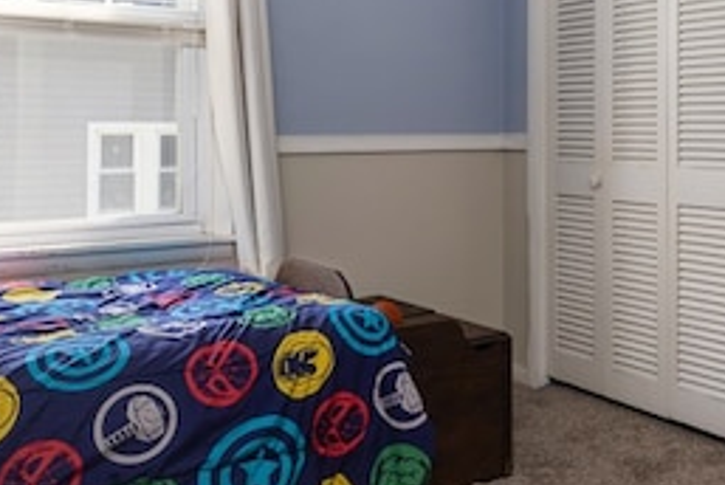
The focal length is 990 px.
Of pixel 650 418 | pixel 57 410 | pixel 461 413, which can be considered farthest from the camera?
pixel 650 418

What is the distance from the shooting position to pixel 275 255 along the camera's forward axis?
328 cm

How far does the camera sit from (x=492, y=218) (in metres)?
3.91

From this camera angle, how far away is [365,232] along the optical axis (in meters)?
3.66

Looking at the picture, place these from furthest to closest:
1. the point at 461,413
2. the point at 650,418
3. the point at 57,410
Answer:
the point at 650,418, the point at 461,413, the point at 57,410

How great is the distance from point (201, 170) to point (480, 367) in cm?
117

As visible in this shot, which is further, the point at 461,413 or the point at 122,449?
the point at 461,413

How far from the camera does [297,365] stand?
2.36 m

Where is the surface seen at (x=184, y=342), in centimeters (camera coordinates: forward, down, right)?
(229, 21, -37)

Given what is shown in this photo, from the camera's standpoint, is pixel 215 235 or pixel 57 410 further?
pixel 215 235

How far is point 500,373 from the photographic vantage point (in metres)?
2.81

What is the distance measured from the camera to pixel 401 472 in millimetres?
2470

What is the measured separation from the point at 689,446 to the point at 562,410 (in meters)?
0.53

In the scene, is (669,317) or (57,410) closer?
(57,410)

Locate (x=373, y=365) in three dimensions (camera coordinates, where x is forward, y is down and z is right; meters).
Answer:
(2.46, 0.29, 0.04)

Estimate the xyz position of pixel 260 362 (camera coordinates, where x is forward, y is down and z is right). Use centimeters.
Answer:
(232, 26, -21)

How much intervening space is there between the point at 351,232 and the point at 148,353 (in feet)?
4.81

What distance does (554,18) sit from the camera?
3.59 m

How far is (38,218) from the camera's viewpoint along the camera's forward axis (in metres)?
3.13

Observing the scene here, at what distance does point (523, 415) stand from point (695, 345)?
0.64m

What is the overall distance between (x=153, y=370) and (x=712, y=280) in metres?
1.74

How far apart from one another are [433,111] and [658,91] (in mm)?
915

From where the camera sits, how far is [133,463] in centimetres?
221
